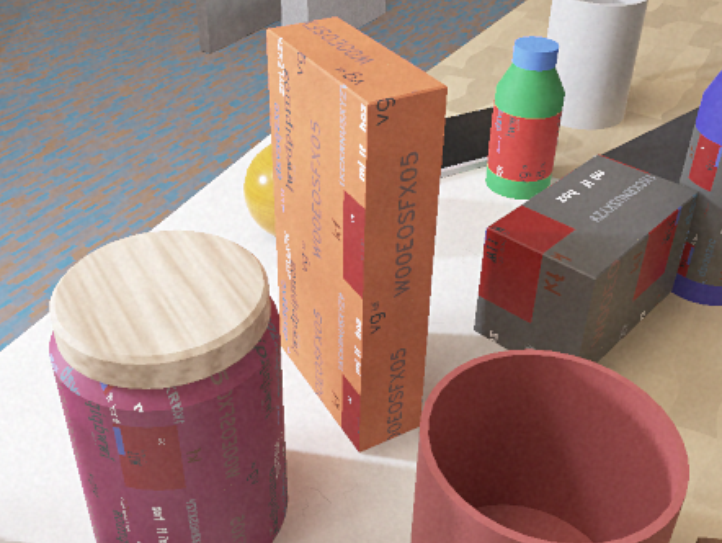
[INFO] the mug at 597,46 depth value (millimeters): 658
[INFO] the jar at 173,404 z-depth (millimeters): 285
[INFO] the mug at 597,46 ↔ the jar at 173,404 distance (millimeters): 503
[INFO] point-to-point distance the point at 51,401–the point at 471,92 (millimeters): 477
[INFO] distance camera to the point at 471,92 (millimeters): 759
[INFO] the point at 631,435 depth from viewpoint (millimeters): 324
